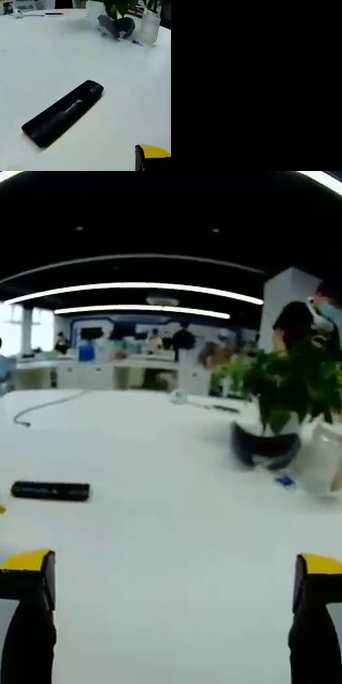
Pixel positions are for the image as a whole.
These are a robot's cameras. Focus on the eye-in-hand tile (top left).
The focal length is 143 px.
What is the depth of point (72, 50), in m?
0.397
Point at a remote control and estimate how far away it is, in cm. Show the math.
Position in the image: (63, 113)
Endpoints: (57, 101), (73, 124)
Span in the image = √((73 - 57)² + (124 - 101)²) = 28 px
Real span ≈ 4.0 cm
Depth = focal length × real span / span in the image = 143 × 4.0 / 28 = 20.4 cm
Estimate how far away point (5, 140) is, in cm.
15.6
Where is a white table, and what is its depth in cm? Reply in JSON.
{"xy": [44, 56], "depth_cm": 35.5}
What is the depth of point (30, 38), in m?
0.456
